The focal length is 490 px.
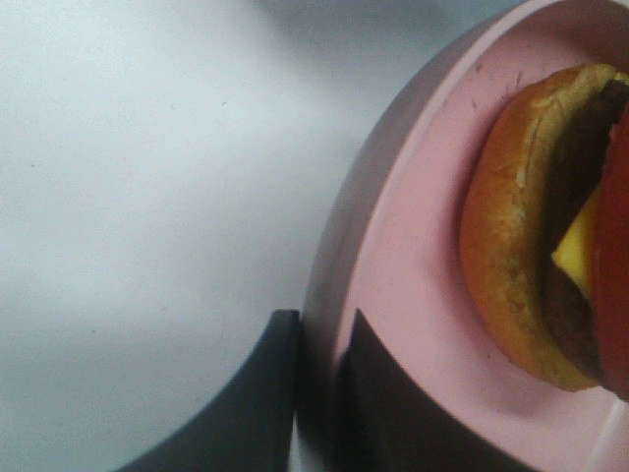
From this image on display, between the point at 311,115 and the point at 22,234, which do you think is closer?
the point at 22,234

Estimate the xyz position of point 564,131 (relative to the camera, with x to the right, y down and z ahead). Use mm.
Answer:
(68, -23, 135)

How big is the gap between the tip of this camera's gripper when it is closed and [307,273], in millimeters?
158

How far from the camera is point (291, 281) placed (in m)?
0.273

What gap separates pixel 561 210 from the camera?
136 mm

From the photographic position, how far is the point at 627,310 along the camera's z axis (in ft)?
0.375

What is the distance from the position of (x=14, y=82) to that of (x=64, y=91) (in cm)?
1.7

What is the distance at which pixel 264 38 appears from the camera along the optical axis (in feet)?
0.805

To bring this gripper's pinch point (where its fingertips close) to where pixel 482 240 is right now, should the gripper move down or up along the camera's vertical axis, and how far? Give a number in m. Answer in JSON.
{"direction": "up", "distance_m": 0.025}

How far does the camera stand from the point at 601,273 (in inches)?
4.57

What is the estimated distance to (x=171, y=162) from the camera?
22.5 centimetres

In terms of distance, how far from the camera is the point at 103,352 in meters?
0.218

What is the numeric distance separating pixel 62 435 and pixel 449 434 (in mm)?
202

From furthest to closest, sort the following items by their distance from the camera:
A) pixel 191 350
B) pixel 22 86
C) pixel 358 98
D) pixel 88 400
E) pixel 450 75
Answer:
pixel 358 98, pixel 191 350, pixel 88 400, pixel 22 86, pixel 450 75

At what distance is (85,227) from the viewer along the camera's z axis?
207 mm

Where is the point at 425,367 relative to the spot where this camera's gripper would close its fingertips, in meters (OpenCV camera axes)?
(0.033, 0.014, 0.027)

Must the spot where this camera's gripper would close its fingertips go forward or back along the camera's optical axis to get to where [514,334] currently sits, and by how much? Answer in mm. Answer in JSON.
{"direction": "forward", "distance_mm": 21}

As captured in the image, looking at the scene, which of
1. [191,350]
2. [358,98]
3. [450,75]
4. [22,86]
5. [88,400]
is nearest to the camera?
[450,75]

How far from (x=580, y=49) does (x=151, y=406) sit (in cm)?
22.7

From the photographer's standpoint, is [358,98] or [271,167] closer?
[271,167]

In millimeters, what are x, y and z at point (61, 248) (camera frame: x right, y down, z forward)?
(-104, 13, 203)

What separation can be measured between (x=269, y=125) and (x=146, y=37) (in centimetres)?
7.0

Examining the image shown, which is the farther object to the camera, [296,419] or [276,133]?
[276,133]

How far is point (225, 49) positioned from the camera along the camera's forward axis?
23.4 cm

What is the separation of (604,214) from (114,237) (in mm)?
184

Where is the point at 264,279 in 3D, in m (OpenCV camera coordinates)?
(-0.027, 0.034, 0.263)
